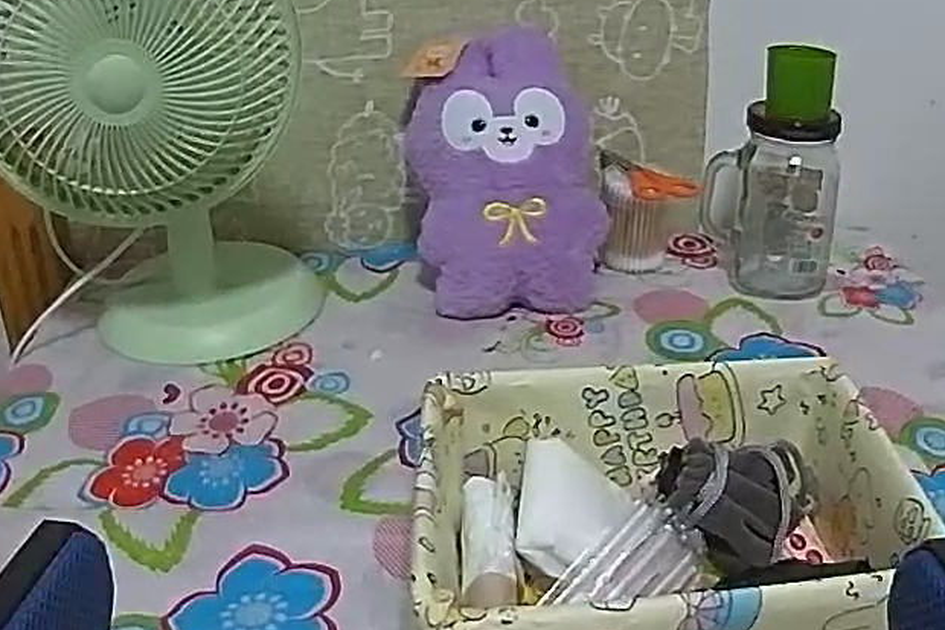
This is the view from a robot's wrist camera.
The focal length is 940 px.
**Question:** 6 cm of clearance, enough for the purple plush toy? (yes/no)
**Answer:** no

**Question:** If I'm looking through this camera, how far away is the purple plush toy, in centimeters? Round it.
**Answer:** 67 cm

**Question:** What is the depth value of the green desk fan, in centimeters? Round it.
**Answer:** 49 cm

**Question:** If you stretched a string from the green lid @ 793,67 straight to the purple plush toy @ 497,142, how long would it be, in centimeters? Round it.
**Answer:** 22 cm

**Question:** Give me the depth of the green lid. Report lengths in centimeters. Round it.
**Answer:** 64 cm

